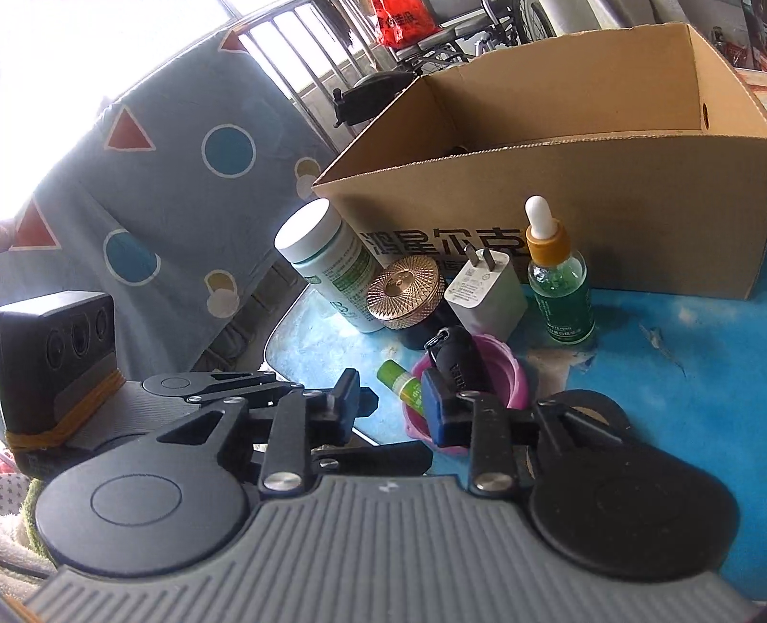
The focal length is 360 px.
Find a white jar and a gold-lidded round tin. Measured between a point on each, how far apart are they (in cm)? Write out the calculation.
White jar: pixel (320, 245), depth: about 25.6 cm
Gold-lidded round tin: pixel (406, 295), depth: about 25.9 cm
Gap in the image plane: about 7.2 cm
Depth gap = 25.9 - 25.6 = 0.3 cm
Straight-line distance = sqrt(gap in the image plane^2 + depth gap^2) = sqrt(7.2^2 + 0.3^2) = 7.2 cm
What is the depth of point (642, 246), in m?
0.172
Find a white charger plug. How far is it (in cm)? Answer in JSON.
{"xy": [485, 297], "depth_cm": 21.5}
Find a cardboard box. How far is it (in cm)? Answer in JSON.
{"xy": [600, 109], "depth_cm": 29.1}
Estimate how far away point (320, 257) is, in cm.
26.0
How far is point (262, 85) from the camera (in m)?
1.266
